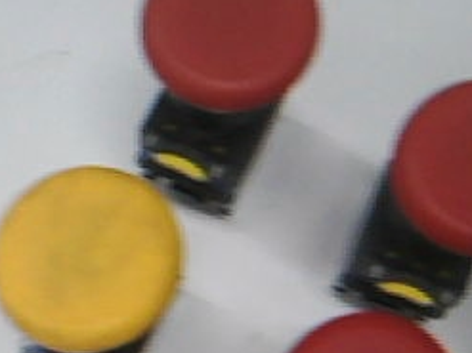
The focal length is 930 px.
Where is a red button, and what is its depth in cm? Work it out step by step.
Location: (232, 14)
Edge pixels: (144, 25), (318, 25)
Size in the image = 318 − 144 = 174 px
True size ≈ 3.6 cm
Depth = focal length × true size / size in the image = 930 × 3.6 / 174 = 19.2 cm
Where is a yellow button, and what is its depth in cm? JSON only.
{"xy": [88, 252], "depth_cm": 18.2}
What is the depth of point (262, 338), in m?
0.257
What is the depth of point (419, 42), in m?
0.278
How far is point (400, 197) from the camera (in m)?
0.191
